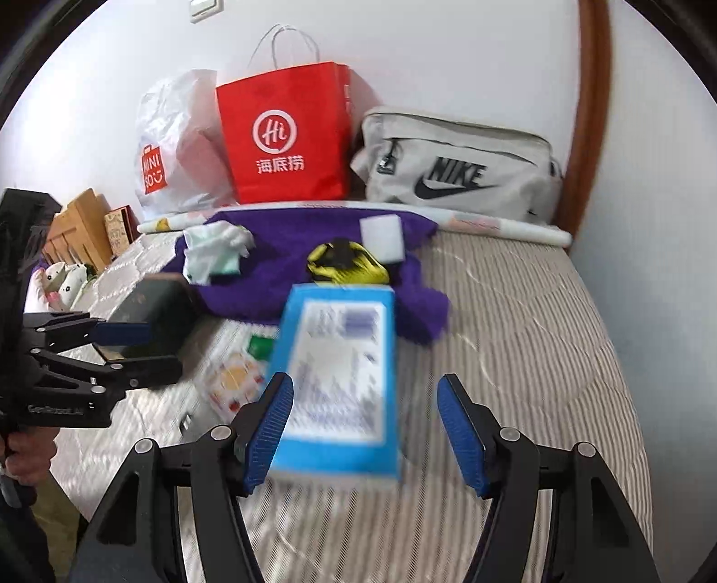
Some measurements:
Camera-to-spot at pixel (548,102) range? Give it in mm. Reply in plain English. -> The spot at pixel (548,102) sits about 374 millimeters away.
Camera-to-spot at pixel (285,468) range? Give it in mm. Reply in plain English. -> The spot at pixel (285,468) sits about 128 millimeters away.
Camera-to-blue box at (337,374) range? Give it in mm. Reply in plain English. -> The blue box at (337,374) sits about 173 millimeters away.
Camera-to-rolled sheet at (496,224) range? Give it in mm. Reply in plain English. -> The rolled sheet at (496,224) sits about 396 millimeters away.
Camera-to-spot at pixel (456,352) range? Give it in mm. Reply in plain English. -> The spot at pixel (456,352) sits about 254 millimeters away.
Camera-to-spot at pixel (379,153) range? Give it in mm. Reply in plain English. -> The spot at pixel (379,153) sits about 434 millimeters away.
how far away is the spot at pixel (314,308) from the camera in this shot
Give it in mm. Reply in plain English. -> The spot at pixel (314,308) sits about 220 millimeters away.
